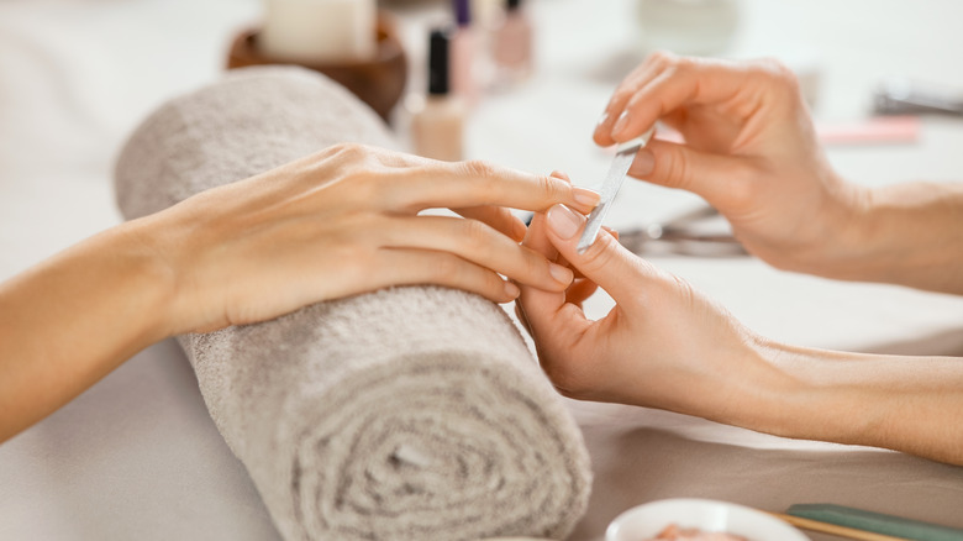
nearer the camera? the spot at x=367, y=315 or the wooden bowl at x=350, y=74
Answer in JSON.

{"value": "spot at x=367, y=315"}

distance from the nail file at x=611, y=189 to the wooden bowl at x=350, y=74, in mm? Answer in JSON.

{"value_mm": 295}

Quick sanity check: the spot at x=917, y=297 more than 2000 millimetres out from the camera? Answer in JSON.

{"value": false}

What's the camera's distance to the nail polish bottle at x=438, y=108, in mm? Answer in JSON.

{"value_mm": 789}

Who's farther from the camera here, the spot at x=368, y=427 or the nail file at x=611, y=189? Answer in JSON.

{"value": "nail file at x=611, y=189"}

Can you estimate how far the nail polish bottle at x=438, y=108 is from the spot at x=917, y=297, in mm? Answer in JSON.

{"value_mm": 257}

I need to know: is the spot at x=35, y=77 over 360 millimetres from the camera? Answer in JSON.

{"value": true}

